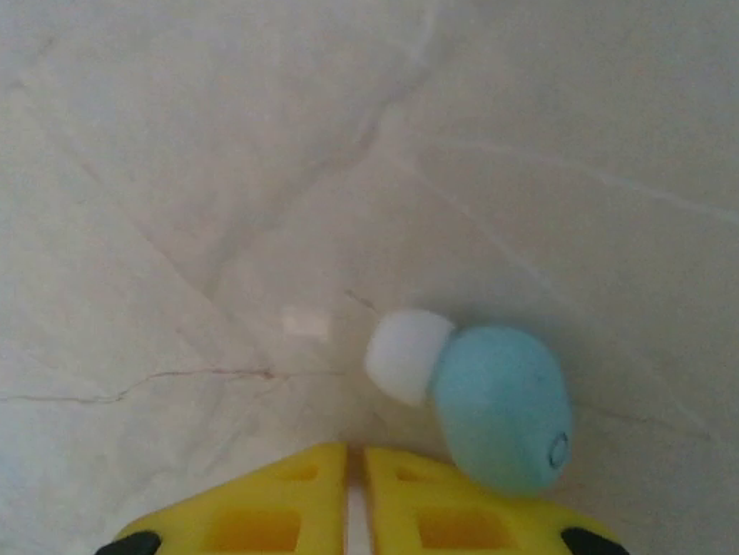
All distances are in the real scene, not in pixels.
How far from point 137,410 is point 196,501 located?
0.143 feet

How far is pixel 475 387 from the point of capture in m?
0.069

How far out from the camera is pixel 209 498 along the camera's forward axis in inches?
2.80

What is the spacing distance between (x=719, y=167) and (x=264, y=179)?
52mm

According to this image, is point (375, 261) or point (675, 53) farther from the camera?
point (375, 261)

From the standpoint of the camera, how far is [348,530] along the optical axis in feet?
0.300

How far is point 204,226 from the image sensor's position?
8.1 centimetres

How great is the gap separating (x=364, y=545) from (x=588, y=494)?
0.037 meters

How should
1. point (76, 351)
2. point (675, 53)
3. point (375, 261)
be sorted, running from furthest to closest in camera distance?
point (76, 351) → point (375, 261) → point (675, 53)

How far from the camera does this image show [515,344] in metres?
0.070

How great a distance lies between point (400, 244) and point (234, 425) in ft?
0.163

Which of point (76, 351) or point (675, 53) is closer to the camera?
point (675, 53)

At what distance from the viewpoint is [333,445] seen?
8.7 cm

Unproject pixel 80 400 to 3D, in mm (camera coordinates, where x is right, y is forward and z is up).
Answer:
(-59, 112, -25)

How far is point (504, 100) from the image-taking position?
2.38 inches

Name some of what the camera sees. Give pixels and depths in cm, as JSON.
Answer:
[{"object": "small pale blue rounded earbud", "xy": [498, 408], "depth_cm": 6.8}]

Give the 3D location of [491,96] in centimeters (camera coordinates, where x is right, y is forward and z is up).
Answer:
(1.3, 6.1, 2.0)

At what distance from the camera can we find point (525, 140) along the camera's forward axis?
0.202 feet
